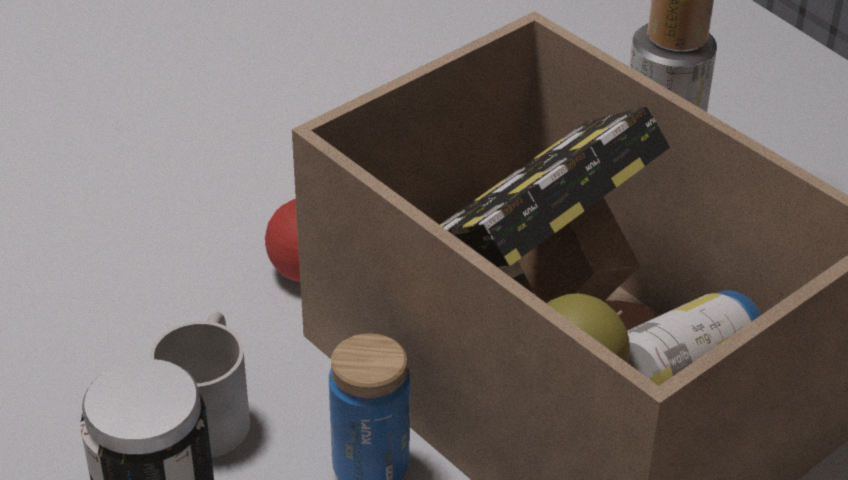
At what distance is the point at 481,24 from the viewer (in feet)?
5.654

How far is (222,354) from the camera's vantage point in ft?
4.126

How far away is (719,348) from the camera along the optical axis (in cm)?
102.7

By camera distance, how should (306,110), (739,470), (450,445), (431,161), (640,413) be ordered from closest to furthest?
(640,413)
(739,470)
(450,445)
(431,161)
(306,110)

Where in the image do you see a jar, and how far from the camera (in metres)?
(369,409), 1.150 metres

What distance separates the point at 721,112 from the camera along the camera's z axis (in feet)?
5.256

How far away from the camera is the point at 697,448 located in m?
1.065

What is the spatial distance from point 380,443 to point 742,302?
0.301m

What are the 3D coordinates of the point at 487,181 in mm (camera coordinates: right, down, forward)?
(57, -52, 1398)

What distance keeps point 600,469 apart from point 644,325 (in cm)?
13.5

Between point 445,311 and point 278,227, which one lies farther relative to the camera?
point 278,227

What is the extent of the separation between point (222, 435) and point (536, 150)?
1.273 feet

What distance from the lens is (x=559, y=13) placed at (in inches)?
68.57

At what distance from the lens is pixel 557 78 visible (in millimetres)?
1335

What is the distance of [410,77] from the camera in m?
1.259

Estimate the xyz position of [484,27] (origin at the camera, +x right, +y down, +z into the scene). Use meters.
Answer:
(0.066, -0.233, 1.719)

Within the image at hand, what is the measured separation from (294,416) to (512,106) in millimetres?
330

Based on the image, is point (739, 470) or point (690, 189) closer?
point (739, 470)
